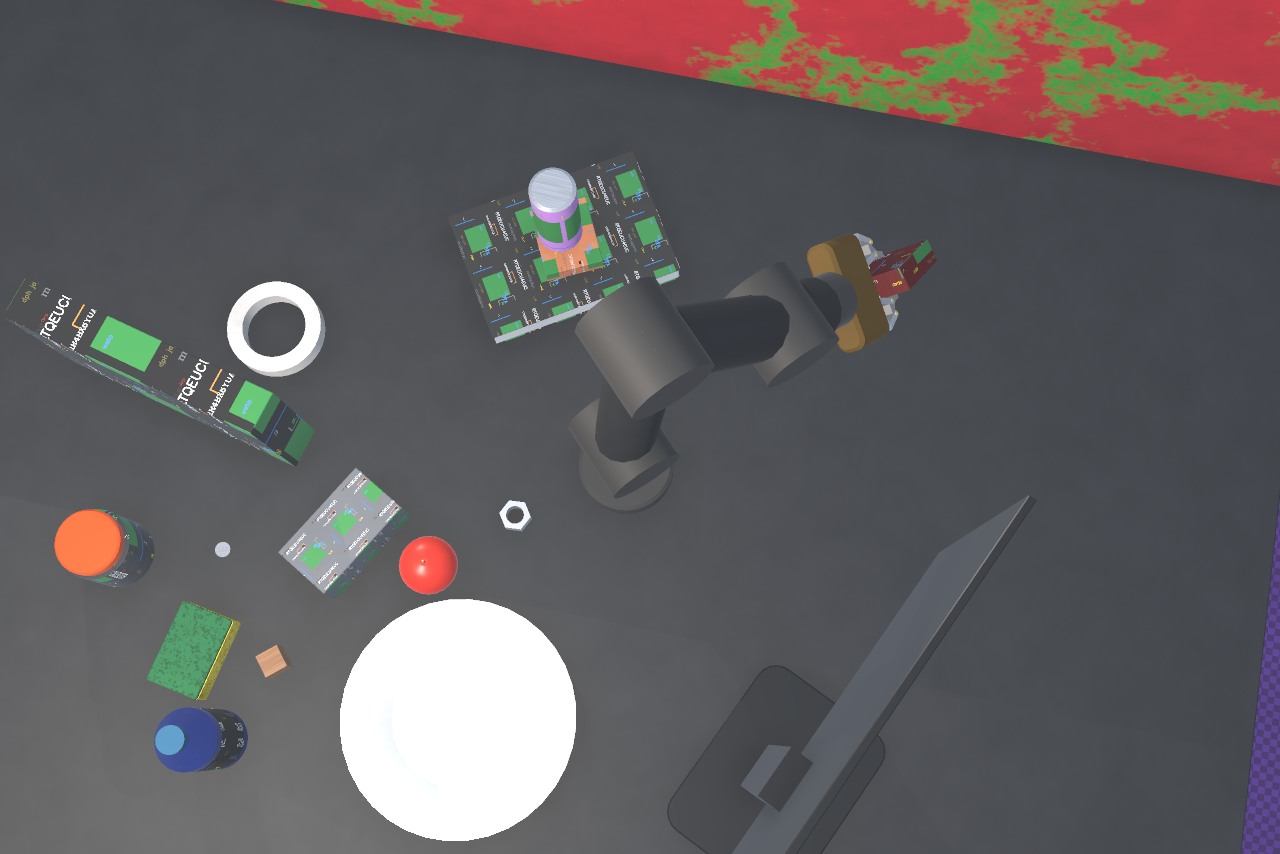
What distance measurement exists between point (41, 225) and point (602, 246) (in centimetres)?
69.9

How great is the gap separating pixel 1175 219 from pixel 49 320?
4.328 ft

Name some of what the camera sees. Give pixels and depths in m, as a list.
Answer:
- block (274, 661): 1.570 m
- book (518, 262): 1.665 m

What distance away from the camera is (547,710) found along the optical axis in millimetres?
1570

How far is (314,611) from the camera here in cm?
160.8

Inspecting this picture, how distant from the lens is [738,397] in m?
1.66

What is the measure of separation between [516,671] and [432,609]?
0.12 metres

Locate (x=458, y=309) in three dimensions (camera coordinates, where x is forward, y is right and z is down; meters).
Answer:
(1.686, -0.221, -0.143)

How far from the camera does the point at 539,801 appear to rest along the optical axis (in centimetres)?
154.3

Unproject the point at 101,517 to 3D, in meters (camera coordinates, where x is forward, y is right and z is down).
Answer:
(1.528, -0.595, 0.100)

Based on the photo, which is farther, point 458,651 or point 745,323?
point 458,651

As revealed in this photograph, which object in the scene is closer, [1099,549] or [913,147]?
[1099,549]

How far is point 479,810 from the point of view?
1.55 meters

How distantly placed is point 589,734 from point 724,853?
0.20 meters

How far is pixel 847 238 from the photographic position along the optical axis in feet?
4.79

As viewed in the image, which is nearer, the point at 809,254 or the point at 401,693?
the point at 809,254

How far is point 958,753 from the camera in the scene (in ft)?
5.13

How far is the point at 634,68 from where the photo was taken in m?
1.75
